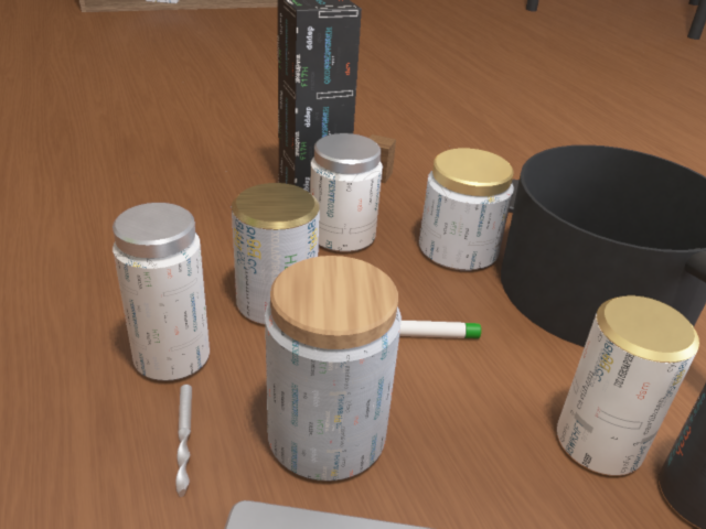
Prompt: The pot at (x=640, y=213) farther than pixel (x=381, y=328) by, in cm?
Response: Approx. 30.5 centimeters.

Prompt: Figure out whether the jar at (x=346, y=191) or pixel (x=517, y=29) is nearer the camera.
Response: The jar at (x=346, y=191).

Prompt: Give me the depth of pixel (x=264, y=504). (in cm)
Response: Approx. 43.1 centimeters.

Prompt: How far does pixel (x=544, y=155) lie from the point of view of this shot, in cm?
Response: Approx. 66.3 centimeters.

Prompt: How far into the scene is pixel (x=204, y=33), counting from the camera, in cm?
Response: Approx. 128.4 centimeters.

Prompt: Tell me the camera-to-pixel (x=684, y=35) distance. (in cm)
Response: Approx. 151.1 centimeters.

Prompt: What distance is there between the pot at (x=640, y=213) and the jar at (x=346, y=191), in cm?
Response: Approx. 32.1 centimeters.

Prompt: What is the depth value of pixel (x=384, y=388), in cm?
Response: Approx. 42.9 centimeters.

